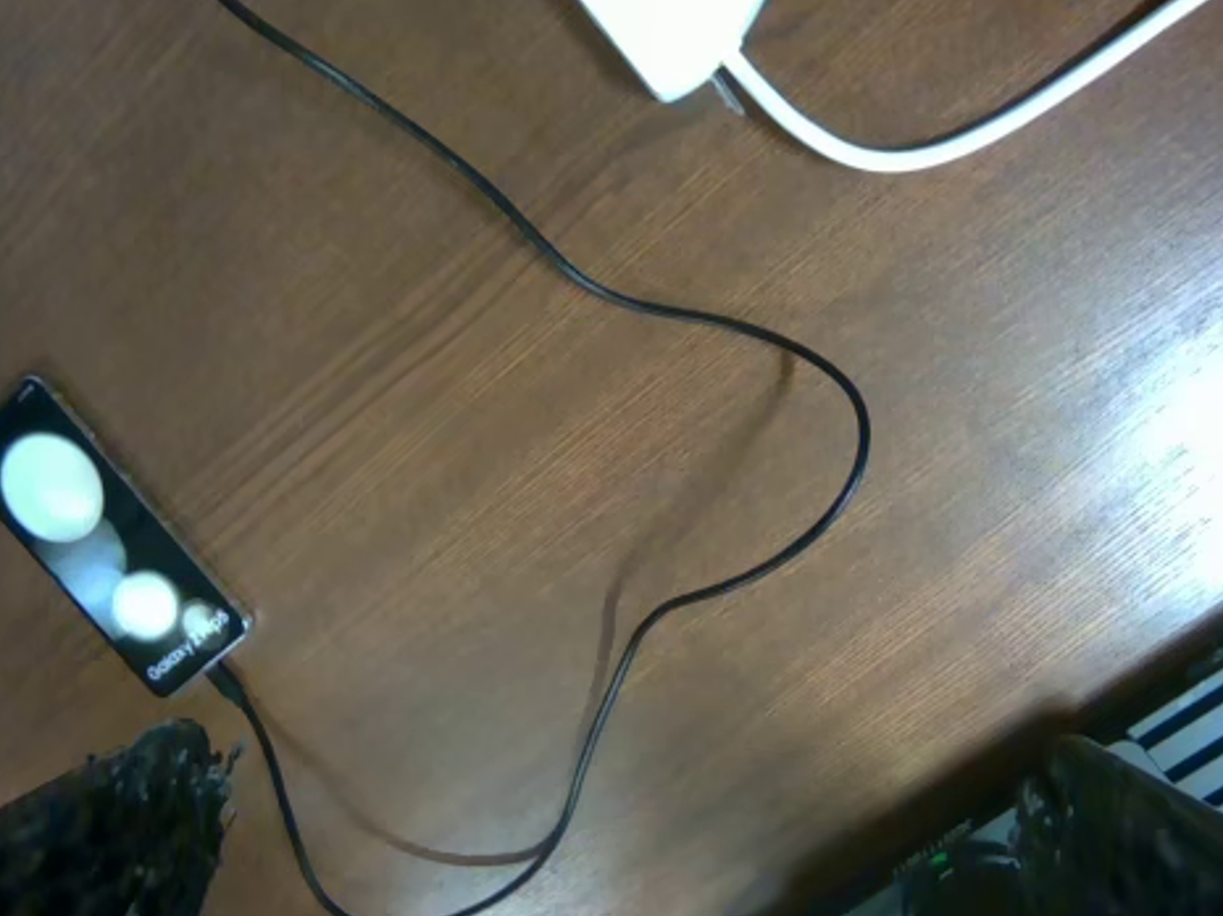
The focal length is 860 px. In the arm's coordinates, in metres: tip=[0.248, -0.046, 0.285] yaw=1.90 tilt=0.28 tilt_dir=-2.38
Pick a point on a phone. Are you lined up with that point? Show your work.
Phone: pixel (35, 464)
Where the gripper would land: (713, 422)
Error right in the image ≈ -0.338 m
Error up in the image ≈ -0.026 m
Image right, in the arm's axes = (cos(yaw), sin(yaw)) = (cos(1.90), sin(1.90)) = (-0.323, 0.946)
Image up, in the arm's axes = (-sin(yaw), cos(yaw)) = (-0.946, -0.323)
Move = error right * image right + error up * image up = -0.338 * (-0.323, 0.946) + (-0.026) * (-0.946, -0.323) = (0.134, -0.311) m
Target = tip + move = (0.248, -0.046) + (0.134, -0.311) = (0.382, -0.357) m
Distance to move = sqrt(0.134^2 + (-0.311)^2) = 0.339 m
Lined up (within 0.02 m)? 0.339 >= 0.02, so no
